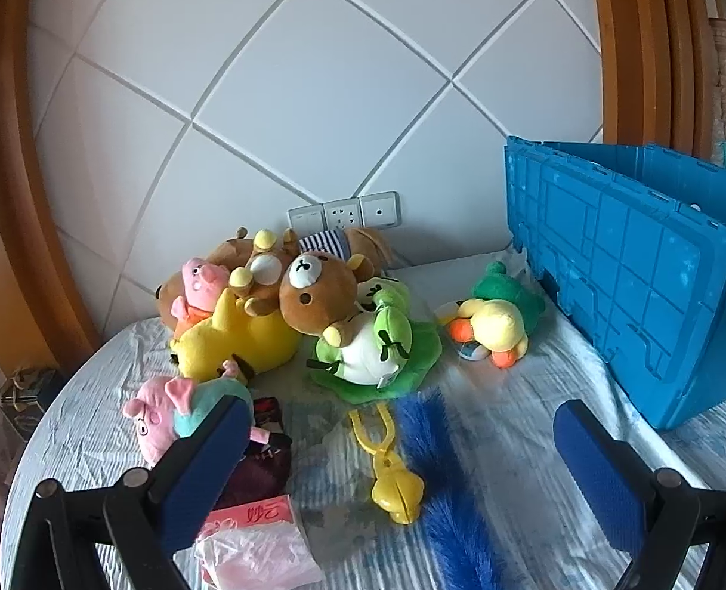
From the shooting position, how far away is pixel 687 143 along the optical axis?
0.693m

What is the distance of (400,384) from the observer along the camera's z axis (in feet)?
1.661

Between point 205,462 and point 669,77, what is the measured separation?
1.180 m

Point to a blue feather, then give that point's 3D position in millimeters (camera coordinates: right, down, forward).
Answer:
(453, 500), at (92, 220, 338)

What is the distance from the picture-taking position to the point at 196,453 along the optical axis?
0.079 meters

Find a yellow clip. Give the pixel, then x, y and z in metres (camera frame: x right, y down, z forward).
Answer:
[394, 476], at (0.029, 0.190, 0.349)

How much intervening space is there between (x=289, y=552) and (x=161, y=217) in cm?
75.9

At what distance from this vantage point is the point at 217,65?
62.5 centimetres

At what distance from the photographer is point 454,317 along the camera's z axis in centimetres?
57.4

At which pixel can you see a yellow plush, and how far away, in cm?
(238, 339), 51.4 cm

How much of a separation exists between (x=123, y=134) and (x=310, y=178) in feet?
1.538

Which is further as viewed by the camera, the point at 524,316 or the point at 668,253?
the point at 524,316

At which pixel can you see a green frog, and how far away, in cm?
(376, 351), 47.5 cm

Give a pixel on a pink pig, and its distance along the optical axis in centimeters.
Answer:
(173, 416), 41.2 centimeters

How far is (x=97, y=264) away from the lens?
77.4cm

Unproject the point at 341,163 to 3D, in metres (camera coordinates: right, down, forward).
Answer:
(-0.051, -0.292, 0.777)

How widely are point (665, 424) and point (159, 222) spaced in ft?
3.383

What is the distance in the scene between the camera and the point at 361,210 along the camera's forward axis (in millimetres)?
828

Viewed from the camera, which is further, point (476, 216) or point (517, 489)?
point (476, 216)

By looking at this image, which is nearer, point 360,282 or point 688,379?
point 688,379

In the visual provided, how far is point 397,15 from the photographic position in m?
0.627

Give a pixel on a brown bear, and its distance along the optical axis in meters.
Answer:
(316, 297), 0.474 meters

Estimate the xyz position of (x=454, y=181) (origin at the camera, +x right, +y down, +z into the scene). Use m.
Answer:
(0.217, -0.275, 0.833)
